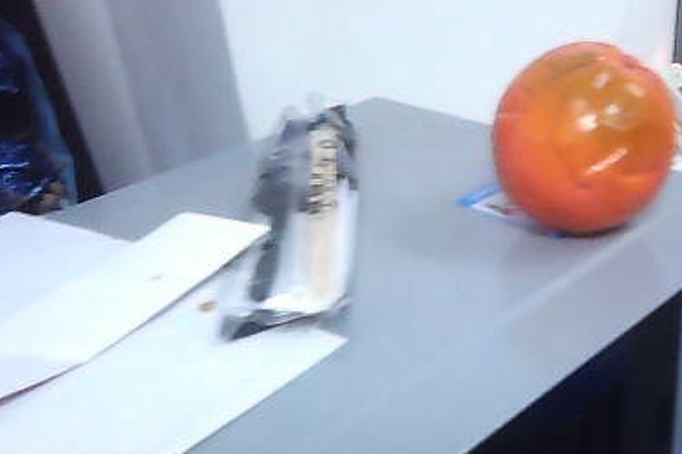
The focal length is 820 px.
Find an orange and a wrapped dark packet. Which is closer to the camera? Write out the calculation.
Orange: at (583, 136), depth ≈ 31.3 cm
Wrapped dark packet: at (295, 217), depth ≈ 36.8 cm
Depths: 31.3 < 36.8
Answer: orange
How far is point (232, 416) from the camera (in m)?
0.264
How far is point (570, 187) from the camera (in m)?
0.321
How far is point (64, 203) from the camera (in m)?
0.576
